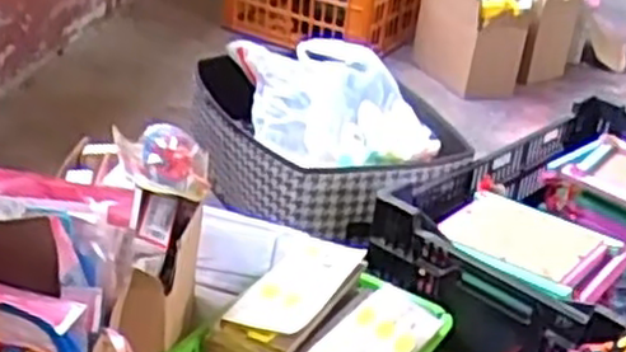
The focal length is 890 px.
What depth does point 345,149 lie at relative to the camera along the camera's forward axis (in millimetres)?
1443

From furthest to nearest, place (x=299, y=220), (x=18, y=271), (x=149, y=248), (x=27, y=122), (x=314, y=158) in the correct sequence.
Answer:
(x=27, y=122), (x=314, y=158), (x=299, y=220), (x=149, y=248), (x=18, y=271)

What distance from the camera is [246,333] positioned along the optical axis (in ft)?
3.317

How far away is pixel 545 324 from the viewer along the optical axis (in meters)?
1.056

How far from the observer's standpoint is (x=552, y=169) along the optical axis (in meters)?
1.479

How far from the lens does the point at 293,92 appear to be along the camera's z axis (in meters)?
1.499

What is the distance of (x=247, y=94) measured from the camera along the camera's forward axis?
154.9 cm

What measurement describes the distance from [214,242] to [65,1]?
1.044 m

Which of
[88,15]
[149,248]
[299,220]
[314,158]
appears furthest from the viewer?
[88,15]

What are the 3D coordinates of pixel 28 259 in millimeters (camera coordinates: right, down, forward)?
(-231, 69, 747)

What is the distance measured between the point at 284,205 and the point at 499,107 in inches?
34.77

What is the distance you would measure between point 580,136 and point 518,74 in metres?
0.638

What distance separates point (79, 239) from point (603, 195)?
90.6cm

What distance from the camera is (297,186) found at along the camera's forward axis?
126.3cm

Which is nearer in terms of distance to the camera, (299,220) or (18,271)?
(18,271)

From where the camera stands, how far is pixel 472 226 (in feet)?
3.859

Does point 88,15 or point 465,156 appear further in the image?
point 88,15

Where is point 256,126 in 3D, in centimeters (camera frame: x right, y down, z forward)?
(-9.0, -7.9, 146.4)

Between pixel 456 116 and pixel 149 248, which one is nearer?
pixel 149 248

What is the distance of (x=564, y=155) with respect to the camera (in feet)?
4.831

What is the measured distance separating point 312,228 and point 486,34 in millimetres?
933

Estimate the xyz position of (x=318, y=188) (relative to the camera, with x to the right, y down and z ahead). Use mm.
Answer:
(9, 19, 1262)

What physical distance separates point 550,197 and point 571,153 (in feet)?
0.280
